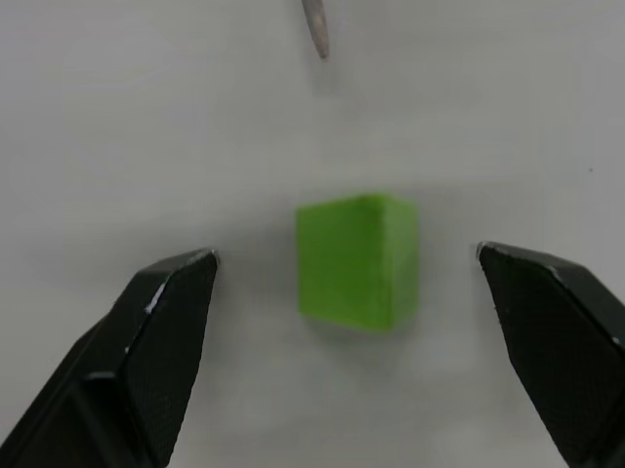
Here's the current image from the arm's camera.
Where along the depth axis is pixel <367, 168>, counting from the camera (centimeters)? Estimated at 10.4 cm.
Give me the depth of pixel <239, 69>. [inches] 4.0 in, roughly.
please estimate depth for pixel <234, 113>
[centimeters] The camera is 10.3 cm from pixel <234, 113>.
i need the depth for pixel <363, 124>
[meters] It's 0.104 m away.
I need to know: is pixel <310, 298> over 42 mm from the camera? Yes.
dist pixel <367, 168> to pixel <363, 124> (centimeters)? Approximately 1.2 cm.
